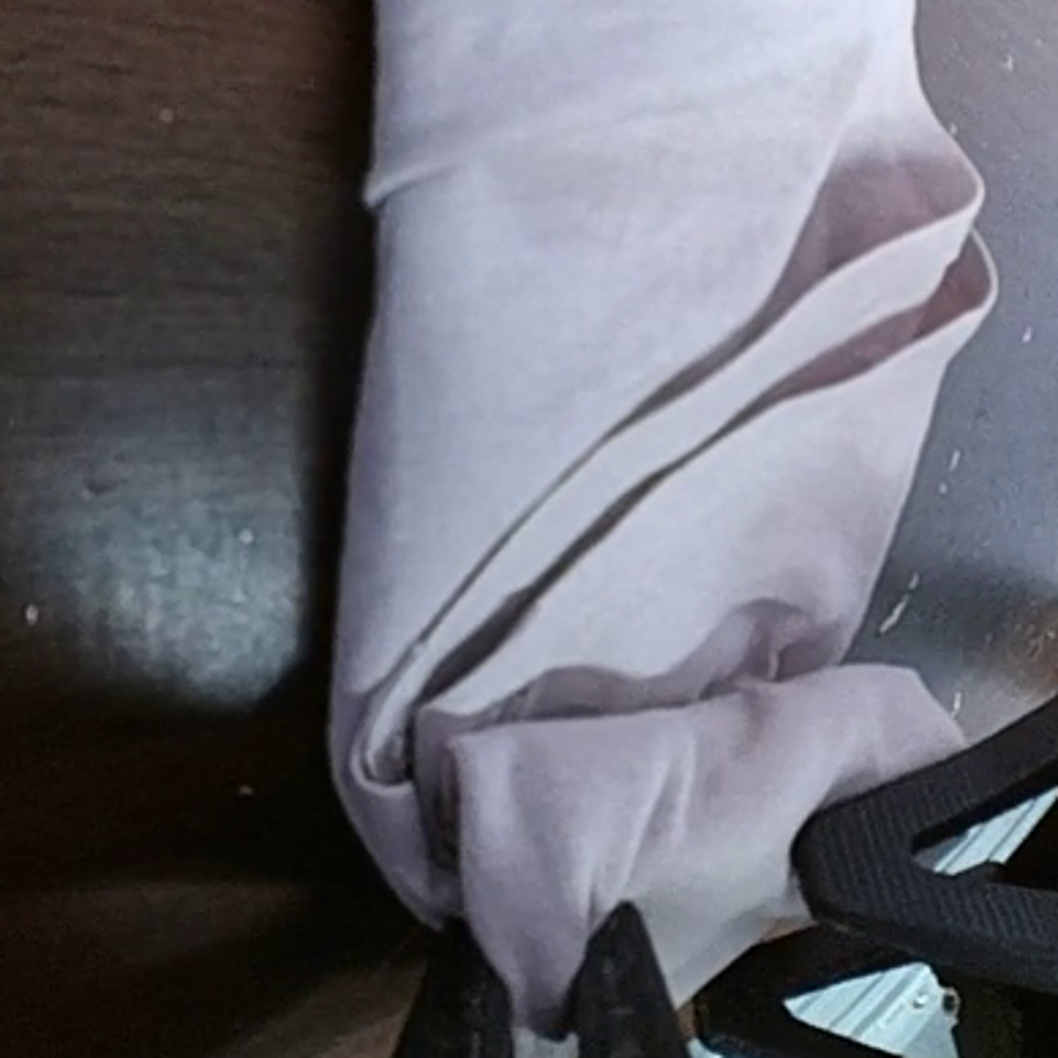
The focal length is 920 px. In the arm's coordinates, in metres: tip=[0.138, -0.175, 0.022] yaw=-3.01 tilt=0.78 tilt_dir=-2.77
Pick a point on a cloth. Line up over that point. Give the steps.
Cloth: pixel (683, 265)
Spot straight below the gripper: (451, 877)
Error right in the image ≈ 0.028 m
Error up in the image ≈ 0.071 m
Image right, in the arm's axes = (cos(yaw), sin(yaw)) = (cos(-3.01), sin(-3.01)) = (-0.991, -0.131)
Image up, in the arm's axes = (-sin(yaw), cos(yaw)) = (0.131, -0.991)
Move = error right × image right + error up × image up = 0.028 × (-0.991, -0.131) + 0.071 × (0.131, -0.991) = (-0.018, -0.074) m
New position = tip + move = (0.138, -0.175) + (-0.018, -0.074) = (0.120, -0.249) m
Length of the move = √((-0.018)² + (-0.074)²) = 0.076 m
Lined up before moving (within 0.02 m)? 0.076 ≥ 0.02, so no
